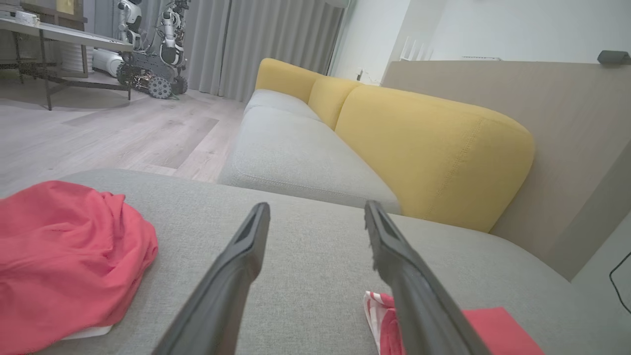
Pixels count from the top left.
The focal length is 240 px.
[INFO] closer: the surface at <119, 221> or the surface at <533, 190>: surface at <119, 221>
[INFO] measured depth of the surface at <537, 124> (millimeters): 759
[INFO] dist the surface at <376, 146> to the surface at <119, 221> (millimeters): 980
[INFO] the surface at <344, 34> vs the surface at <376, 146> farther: surface at <344, 34>
